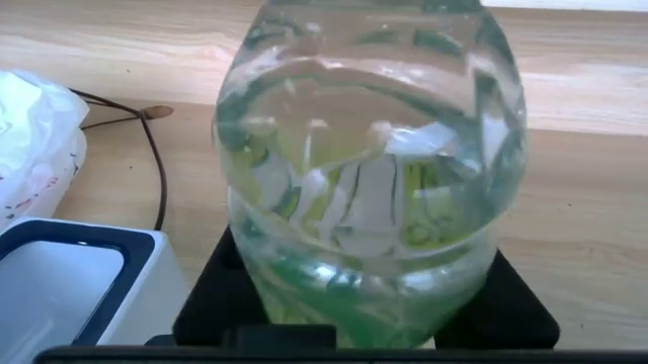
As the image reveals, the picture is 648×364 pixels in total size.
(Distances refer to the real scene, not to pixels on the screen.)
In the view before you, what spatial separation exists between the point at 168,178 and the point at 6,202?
126 millimetres

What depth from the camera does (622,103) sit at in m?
0.420

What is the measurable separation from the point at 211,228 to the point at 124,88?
347 millimetres

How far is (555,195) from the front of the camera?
33.1 centimetres

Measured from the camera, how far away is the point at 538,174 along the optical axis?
360mm

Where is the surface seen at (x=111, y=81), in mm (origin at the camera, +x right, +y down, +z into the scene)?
(-317, -152, 491)

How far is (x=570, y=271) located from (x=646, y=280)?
54mm

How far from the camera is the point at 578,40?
1.265 feet

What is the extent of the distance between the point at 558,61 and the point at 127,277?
1.622 ft

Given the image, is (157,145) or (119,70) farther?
(119,70)

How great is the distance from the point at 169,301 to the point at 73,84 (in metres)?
0.494

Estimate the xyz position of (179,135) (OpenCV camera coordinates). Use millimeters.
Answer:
(-179, -58, 410)

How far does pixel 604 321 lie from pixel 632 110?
34.7 centimetres

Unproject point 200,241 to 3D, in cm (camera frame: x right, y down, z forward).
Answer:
(-10.0, 4.8, 27.0)

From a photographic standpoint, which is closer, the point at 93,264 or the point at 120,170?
the point at 93,264

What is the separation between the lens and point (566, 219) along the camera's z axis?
30.3 cm

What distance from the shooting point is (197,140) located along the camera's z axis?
404 millimetres

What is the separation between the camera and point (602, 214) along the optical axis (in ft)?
1.013

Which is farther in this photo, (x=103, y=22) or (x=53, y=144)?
(x=103, y=22)

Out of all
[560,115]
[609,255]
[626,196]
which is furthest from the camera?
[560,115]

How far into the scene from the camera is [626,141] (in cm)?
41.8

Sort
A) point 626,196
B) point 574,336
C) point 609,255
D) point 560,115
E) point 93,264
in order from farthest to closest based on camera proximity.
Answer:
1. point 560,115
2. point 626,196
3. point 609,255
4. point 574,336
5. point 93,264

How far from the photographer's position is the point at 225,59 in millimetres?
453
